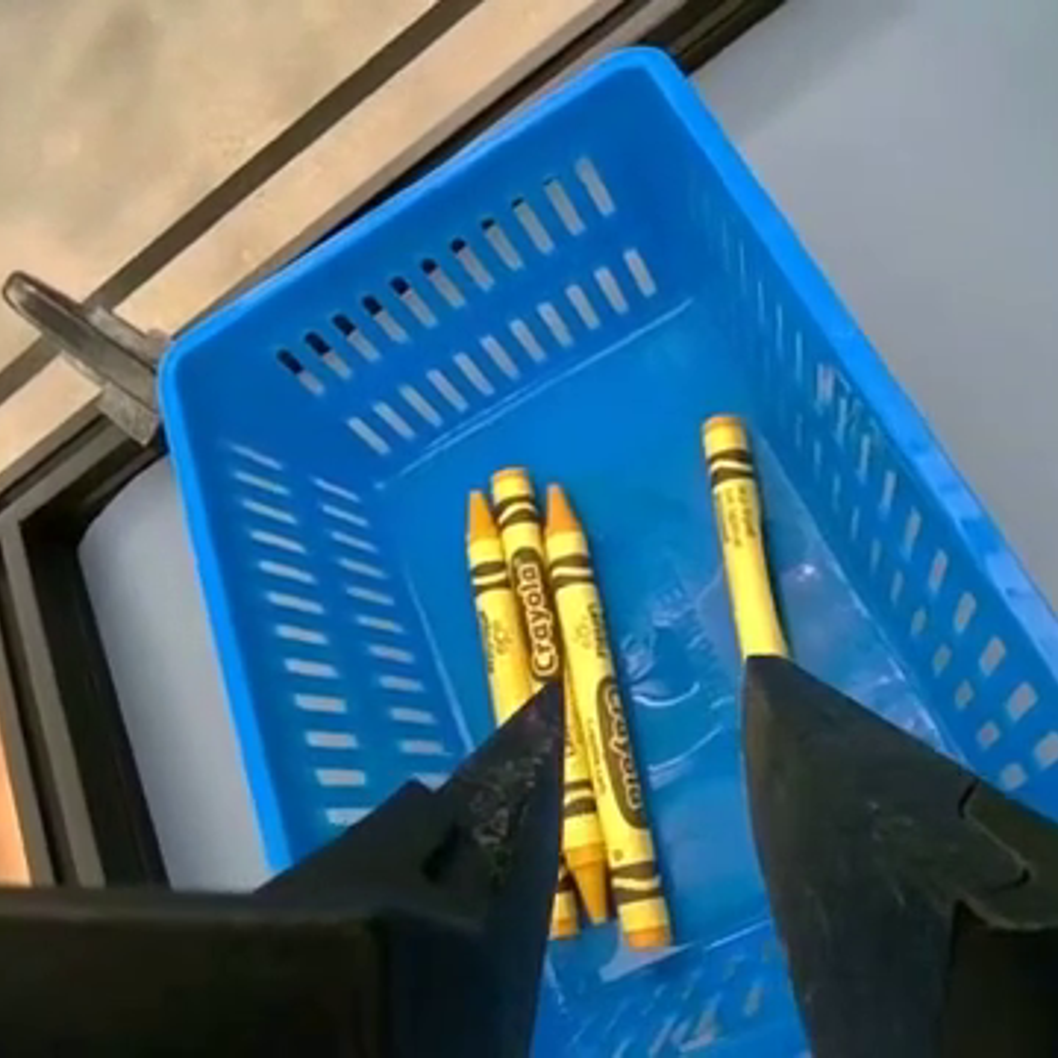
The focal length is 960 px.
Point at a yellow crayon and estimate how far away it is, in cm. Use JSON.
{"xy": [571, 568], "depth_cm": 19.4}
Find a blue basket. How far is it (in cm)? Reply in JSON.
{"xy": [571, 304], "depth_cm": 20.7}
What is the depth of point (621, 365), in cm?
21.5
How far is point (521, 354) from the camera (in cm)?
21.3
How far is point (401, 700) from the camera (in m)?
0.194
